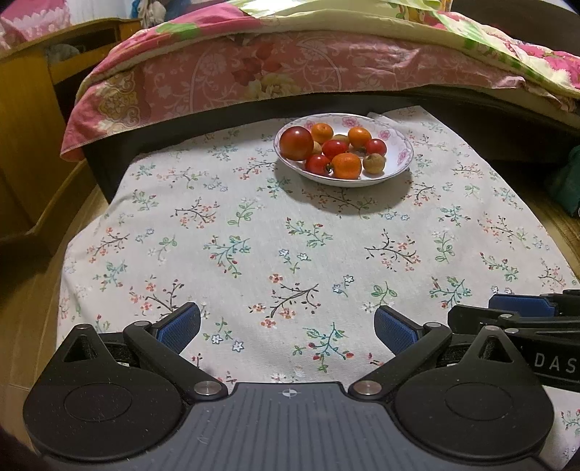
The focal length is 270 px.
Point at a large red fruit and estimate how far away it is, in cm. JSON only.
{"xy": [296, 143], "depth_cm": 29.6}
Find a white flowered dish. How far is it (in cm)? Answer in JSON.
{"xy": [399, 143], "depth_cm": 33.5}
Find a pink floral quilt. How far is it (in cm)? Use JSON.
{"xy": [254, 73], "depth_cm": 36.4}
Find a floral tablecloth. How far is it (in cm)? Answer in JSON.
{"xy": [290, 236], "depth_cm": 27.2}
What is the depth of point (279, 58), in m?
0.359
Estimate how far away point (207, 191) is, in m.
0.328
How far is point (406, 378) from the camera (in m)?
0.062
